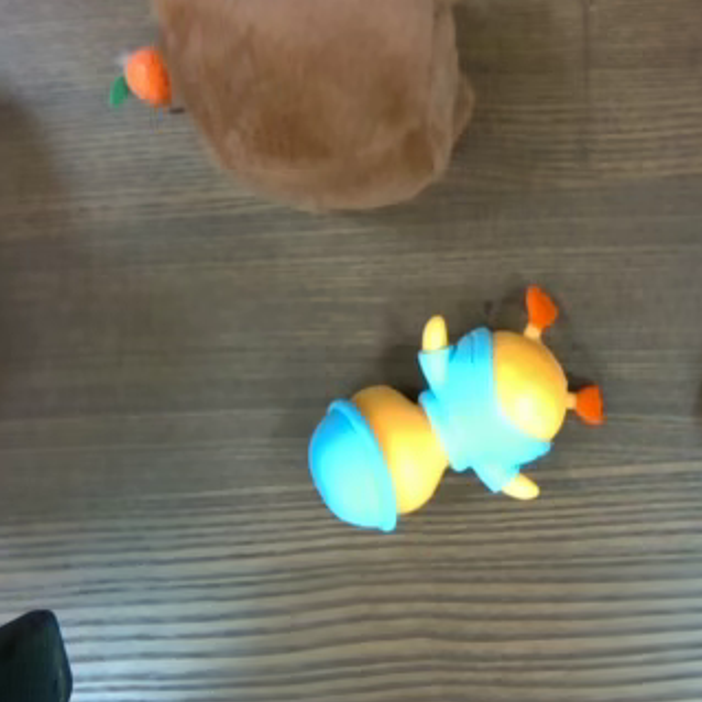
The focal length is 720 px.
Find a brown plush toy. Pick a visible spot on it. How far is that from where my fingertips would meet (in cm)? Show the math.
Where the fingertips would meet: at (423, 649), depth: about 9.5 cm
Brown plush toy: at (322, 89), depth: about 21.2 cm
Forward = object depth - fingertip depth = 21.2 - 9.5 = 11.7 cm
Right of the fingertips: about -3.0 cm
Down from the fingertips: about -12.4 cm
Distance = sqrt(forward^2 + right^2 + down^2) = sqrt(11.7^2 + (-3.0)^2 + (-12.4)^2) = 17.3 cm
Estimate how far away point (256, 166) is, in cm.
23.0
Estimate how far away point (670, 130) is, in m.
0.294
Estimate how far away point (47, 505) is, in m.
0.313
